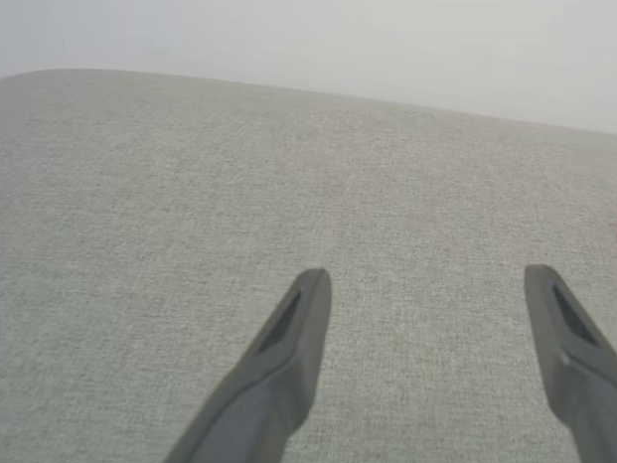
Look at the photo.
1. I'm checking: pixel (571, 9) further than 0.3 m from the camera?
yes
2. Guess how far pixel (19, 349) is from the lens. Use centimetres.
About 24.9 cm.
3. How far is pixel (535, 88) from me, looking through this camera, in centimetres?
Around 63.9 cm.
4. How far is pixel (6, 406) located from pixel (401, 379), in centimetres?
They're about 16.0 cm apart.
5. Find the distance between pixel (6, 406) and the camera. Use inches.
Close to 9.0 in.
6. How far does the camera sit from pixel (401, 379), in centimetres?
About 22.2 cm from the camera.
